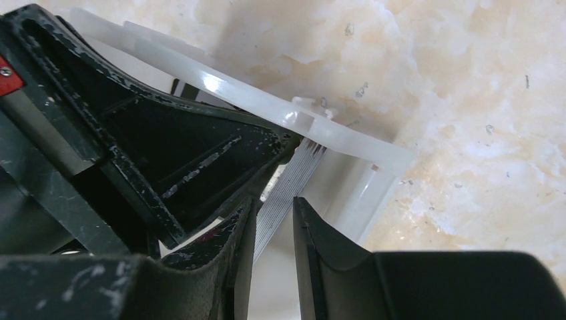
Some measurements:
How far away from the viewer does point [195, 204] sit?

0.132m.

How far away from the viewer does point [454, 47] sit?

0.168m.

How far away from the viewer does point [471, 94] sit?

0.170m.

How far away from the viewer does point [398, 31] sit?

0.173m.

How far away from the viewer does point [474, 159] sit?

0.177m.

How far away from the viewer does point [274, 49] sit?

0.193m.

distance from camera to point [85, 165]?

0.093m.

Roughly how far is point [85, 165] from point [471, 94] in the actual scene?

0.197m.

